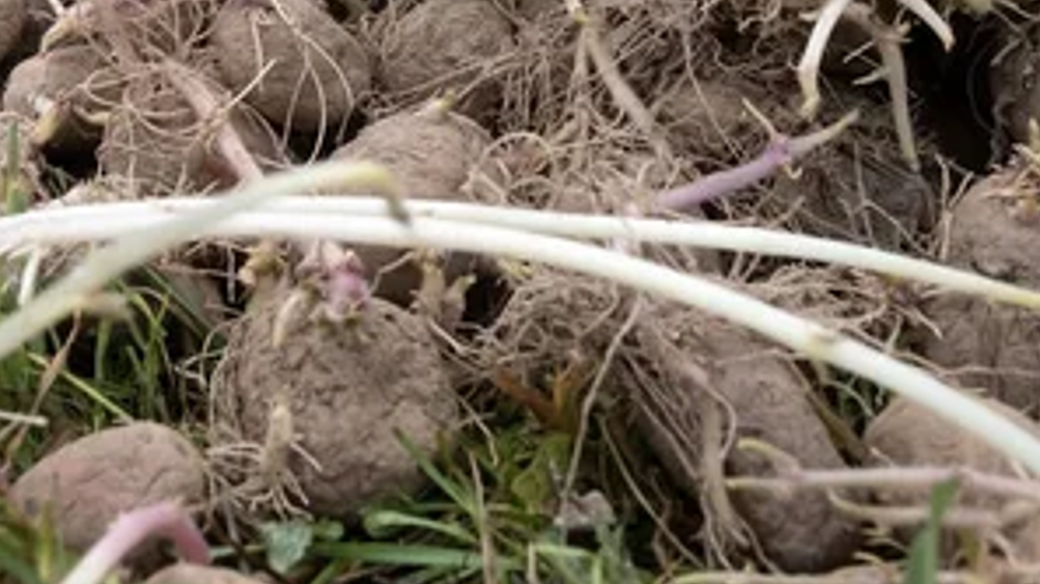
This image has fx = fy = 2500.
Query: I need the length of the dirt-covered potato near (740, 424). [millimeters]
Result: 94 millimetres or so.
Query: The dirt-covered potato near (740, 424) — how wide is it in reality (millimeters)?
Result: I'd put it at 48 millimetres.
